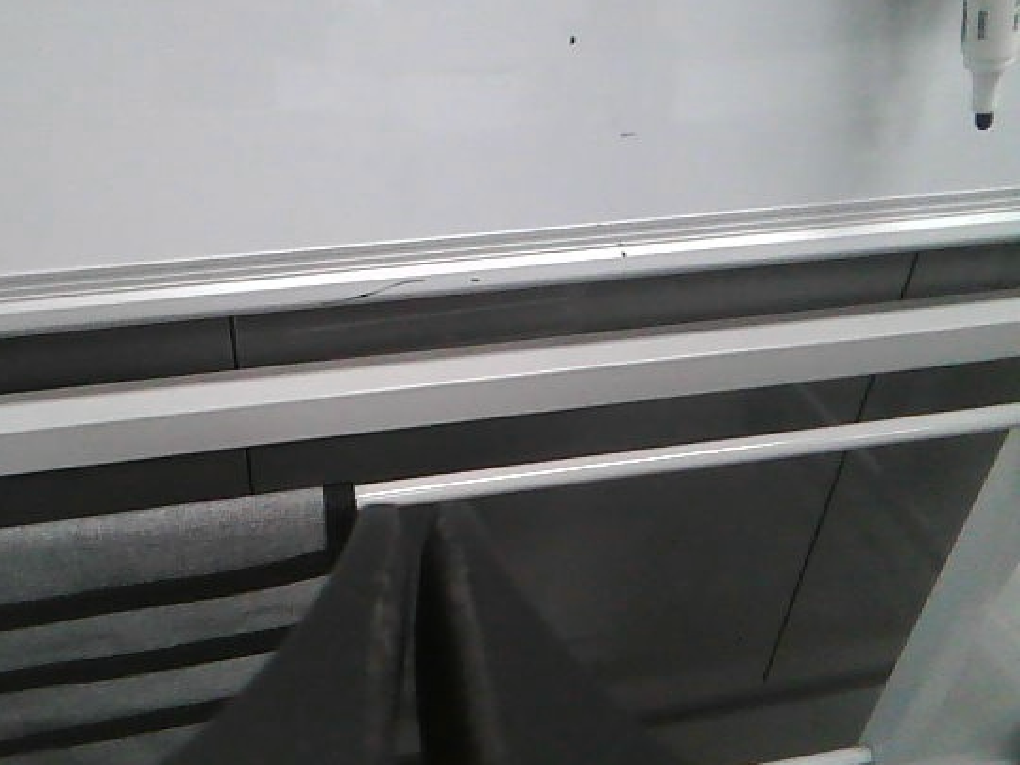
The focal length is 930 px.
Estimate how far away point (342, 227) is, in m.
0.265
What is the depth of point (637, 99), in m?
0.261
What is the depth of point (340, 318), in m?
0.283
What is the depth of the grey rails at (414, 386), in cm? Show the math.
Physical span ≈ 2.3 cm
Edges: (411, 356), (418, 426)
Span in pixels = √((418 - 411)² + (426 - 356)²) = 70 px
Depth = focal length × physical span / span in pixels = 930 × 2.3 / 70 = 30.6 cm
